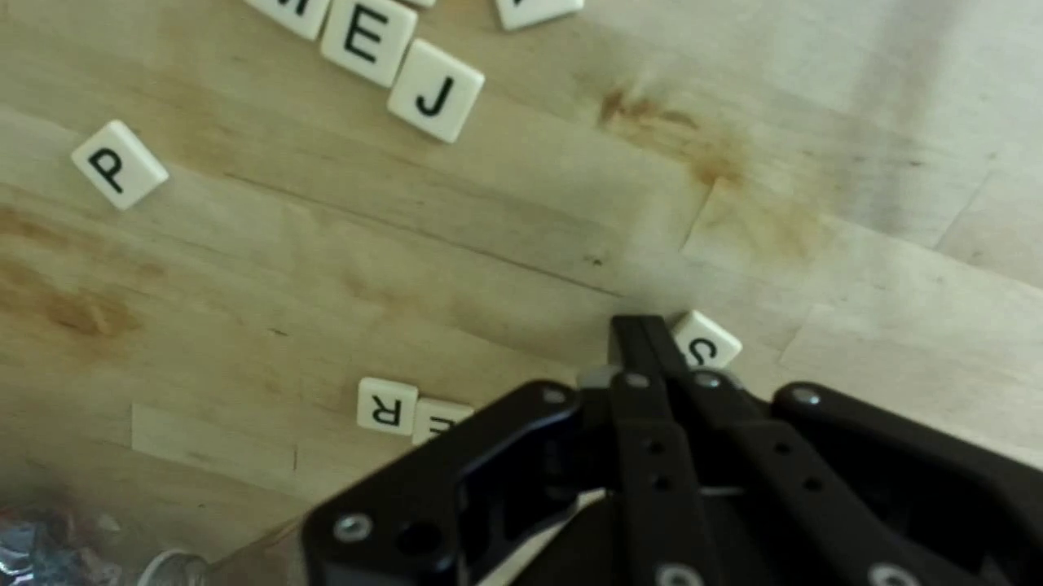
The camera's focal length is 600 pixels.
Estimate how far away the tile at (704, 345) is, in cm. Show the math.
True size ≈ 2.3 cm
Edges: (670, 321), (730, 363)
Apparent size = √((730 - 670)² + (363 - 321)²) = 73 px
Depth = focal length × true size / apparent size = 600 × 2.3 / 73 = 18.9 cm
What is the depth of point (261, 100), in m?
0.153
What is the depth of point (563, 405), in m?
0.117
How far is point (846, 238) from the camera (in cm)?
15.7
